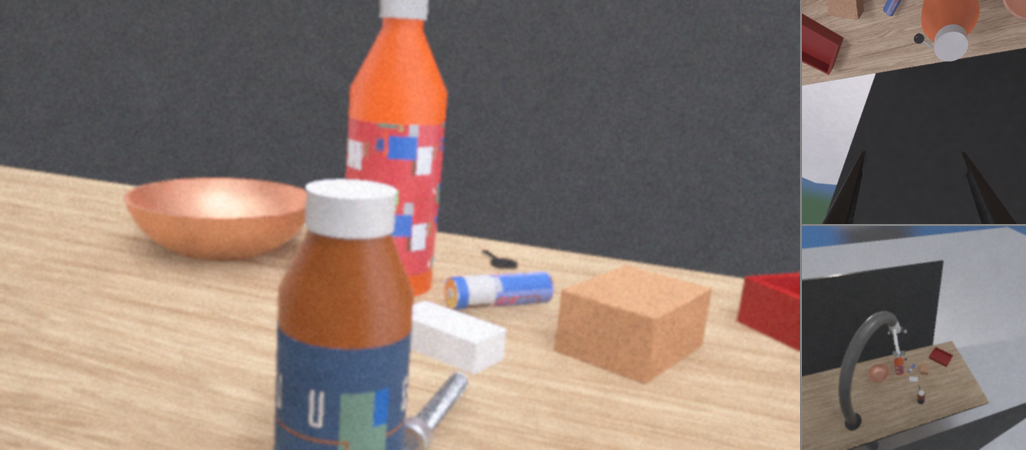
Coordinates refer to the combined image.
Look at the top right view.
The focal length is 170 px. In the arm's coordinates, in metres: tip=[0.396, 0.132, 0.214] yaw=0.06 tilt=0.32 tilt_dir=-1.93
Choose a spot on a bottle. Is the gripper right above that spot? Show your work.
Bottle: at (949, 20)
Where the gripper would land: (928, 4)
Gap right in the image ~ 0.020 m
Gap up in the image ~ 0.050 m, ignoring height (the point only appears below the landing spot because of the viewpoint)
Image right, in the arm's axes = (cos(yaw), sin(yaw)) = (cos(0.06), sin(0.06)) = (0.998, 0.060)
Image up, in the arm's axes = (-sin(yaw), cos(yaw)) = (-0.060, 0.998)
Move = gap right * image right + gap up * image up = 0.020 * (0.998, 0.060) + 0.050 * (-0.060, 0.998) = (0.017, 0.051) m
New position = tip + move = (0.396, 0.132) + (0.017, 0.051) = (0.413, 0.183) m
Length of the move = sqrt(0.017**2 + 0.051**2) = 0.054 m
Lined up (within 0.02 m)? 0.054 >= 0.02, so no
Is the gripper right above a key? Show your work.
Key: at (921, 40)
Where the gripper would land: (928, 4)
Gap right in the image ~ -0.005 m
Gap up in the image ~ -0.067 m
Image right, in the arm's axes = (cos(yaw), sin(yaw)) = (cos(0.06), sin(0.06)) = (0.998, 0.060)
Image up, in the arm's axes = (-sin(yaw), cos(yaw)) = (-0.060, 0.998)
Move = gap right * image right + gap up * image up = -0.005 * (0.998, 0.060) + (-0.067) * (-0.060, 0.998) = (-0.001, -0.067) m
New position = tip + move = (0.396, 0.132) + (-0.001, -0.067) = (0.395, 0.065) m
Length of the move = sqrt((-0.001)**2 + (-0.067)**2) = 0.067 m
Lined up (within 0.02 m)? 0.067 >= 0.02, so no
